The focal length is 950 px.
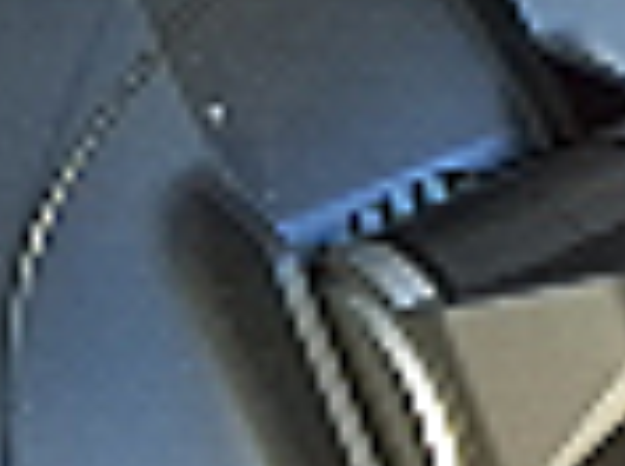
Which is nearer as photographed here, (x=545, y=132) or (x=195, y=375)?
(x=195, y=375)

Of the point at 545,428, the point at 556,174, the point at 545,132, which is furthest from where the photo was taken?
the point at 545,132

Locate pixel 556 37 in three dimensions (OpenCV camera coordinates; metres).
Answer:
(0.123, -0.100, 0.494)

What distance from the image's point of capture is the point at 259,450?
413 millimetres

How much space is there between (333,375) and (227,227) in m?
0.082

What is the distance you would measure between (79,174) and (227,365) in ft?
0.353

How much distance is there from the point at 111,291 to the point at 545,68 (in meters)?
0.249

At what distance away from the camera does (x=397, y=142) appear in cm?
48.2

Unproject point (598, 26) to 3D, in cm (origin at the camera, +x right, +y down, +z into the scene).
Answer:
(14.7, -10.7, 50.2)

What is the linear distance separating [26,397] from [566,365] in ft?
0.712

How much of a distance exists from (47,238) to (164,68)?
0.321ft

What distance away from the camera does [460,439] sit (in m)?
0.362

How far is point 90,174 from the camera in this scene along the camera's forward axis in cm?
41.9

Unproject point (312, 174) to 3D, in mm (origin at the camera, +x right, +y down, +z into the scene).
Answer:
(-1, -29, 466)

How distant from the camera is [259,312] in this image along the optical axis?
1.349ft

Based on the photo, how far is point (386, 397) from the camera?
1.237 ft

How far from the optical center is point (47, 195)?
41.2 cm

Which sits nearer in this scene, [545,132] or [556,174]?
[556,174]

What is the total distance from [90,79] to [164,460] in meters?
0.174

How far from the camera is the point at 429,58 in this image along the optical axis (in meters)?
0.496

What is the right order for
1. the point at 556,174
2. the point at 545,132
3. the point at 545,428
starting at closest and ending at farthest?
1. the point at 545,428
2. the point at 556,174
3. the point at 545,132

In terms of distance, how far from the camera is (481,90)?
50.0cm
